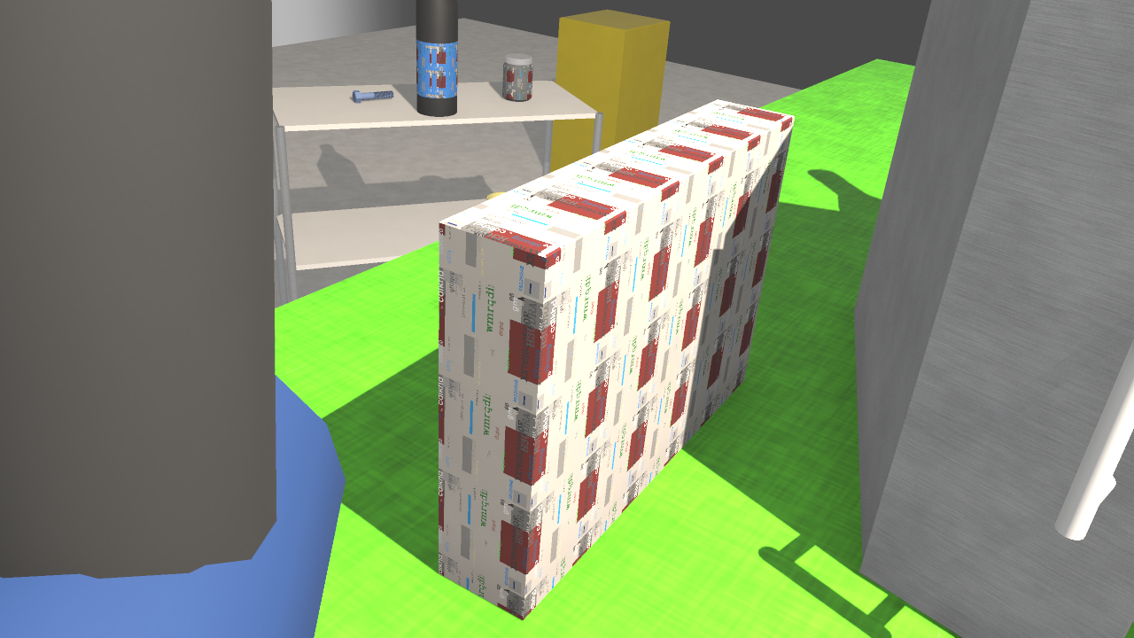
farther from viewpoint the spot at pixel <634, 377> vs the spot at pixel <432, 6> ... spot at pixel <432, 6>
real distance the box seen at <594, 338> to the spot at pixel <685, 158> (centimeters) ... 12.0
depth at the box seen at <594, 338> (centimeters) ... 40.0
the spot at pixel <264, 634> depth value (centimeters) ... 18.6
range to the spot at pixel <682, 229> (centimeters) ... 45.0
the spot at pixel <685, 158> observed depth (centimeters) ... 46.0
